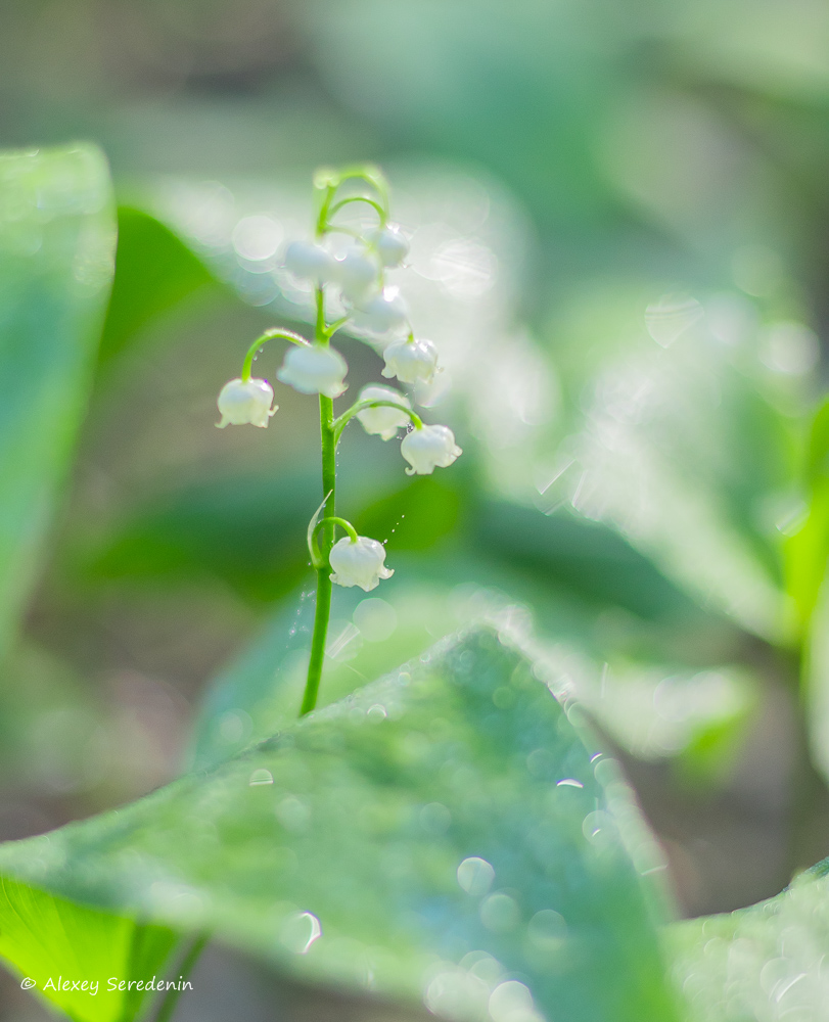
Give the 3D distance separating the curved flower stalk at (332, 374) and the green stem at (327, 532).
0.9 inches
Let me know the depth of the drooping flower bell at (315, 370).
A: 12.5 inches
B: 6.8 inches
C: 3.7 inches
B
